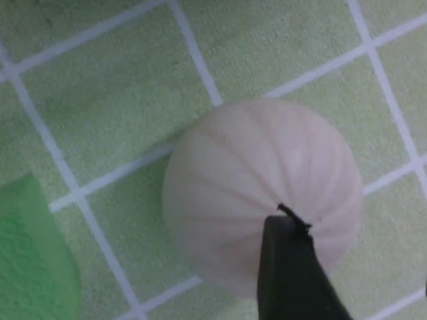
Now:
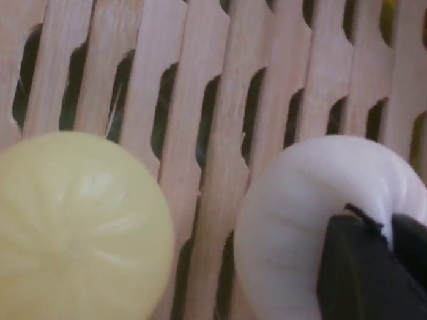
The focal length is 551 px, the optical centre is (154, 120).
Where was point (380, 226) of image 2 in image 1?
on the gripper
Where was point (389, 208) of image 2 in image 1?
moved
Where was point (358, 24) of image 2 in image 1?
out of view
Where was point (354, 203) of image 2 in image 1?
moved
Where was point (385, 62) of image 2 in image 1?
out of view
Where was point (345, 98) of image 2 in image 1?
out of view
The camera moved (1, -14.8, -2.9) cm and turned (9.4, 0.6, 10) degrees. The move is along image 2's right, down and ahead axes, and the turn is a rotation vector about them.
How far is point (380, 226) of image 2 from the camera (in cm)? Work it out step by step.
Same point in image 1: it moves with the camera, so can't triangulate
Depth by eye ≈ 10.8 cm
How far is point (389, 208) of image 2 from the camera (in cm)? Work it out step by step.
Same point in image 1: it moved, so can't triangulate
Depth by eye ≈ 11.4 cm
